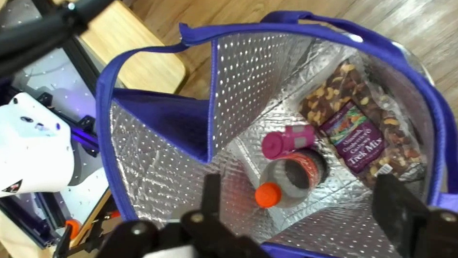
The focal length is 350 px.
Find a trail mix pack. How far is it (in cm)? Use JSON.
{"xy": [353, 135], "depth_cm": 54.7}
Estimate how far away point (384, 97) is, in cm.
52.1
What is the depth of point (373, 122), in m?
0.535
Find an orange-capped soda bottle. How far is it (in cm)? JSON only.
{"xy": [296, 176], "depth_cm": 47.2}
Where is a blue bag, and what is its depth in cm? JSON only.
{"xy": [442, 130], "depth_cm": 22.2}
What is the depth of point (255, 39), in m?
0.347
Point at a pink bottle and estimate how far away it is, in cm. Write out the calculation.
Position in the image: (286, 140)
Opposite edges: (261, 149), (314, 130)
Size in pixels = √((314 - 261)² + (149 - 130)²) = 56 px
True size ≈ 9.5 cm
Depth = focal length · true size / size in pixels = 350 · 9.5 / 56 = 59.4 cm
